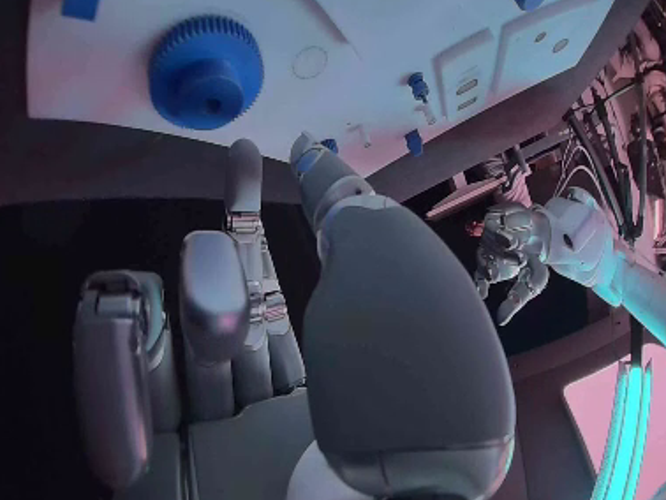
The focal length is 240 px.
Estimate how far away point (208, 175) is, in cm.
21.1
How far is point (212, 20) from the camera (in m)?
0.08
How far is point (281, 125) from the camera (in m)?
0.17
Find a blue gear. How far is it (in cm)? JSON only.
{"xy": [205, 71], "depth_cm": 8.8}
